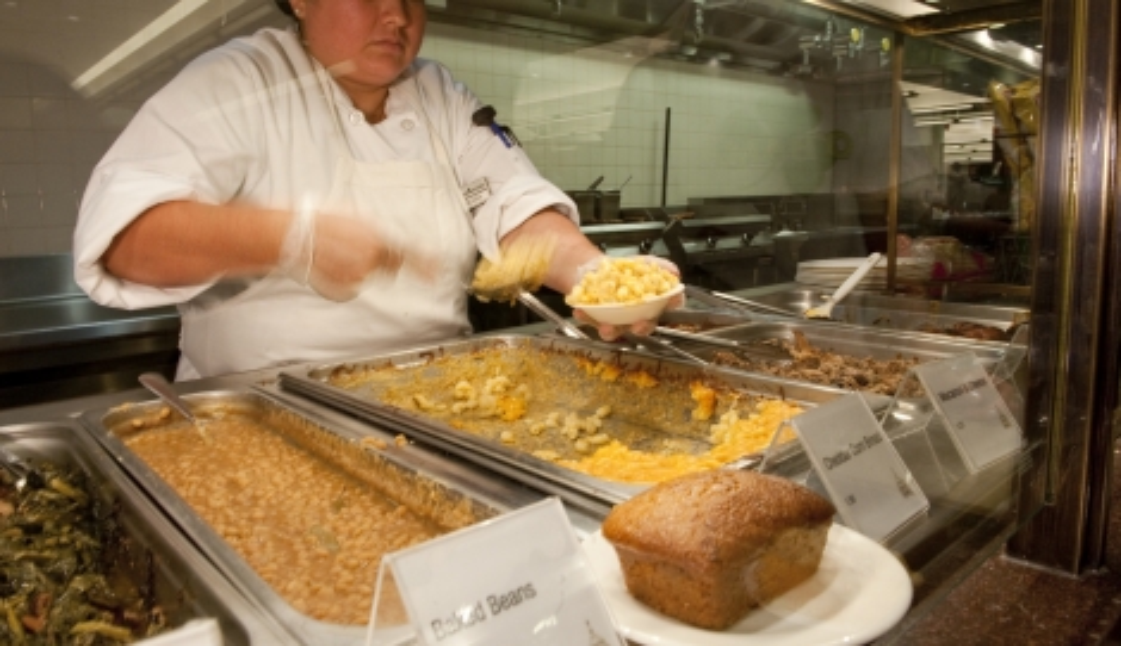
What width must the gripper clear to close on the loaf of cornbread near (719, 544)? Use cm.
~9.1 centimeters.

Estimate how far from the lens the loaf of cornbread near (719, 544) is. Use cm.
~67.4 centimeters.

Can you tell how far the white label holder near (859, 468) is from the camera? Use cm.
~78.1 centimeters.

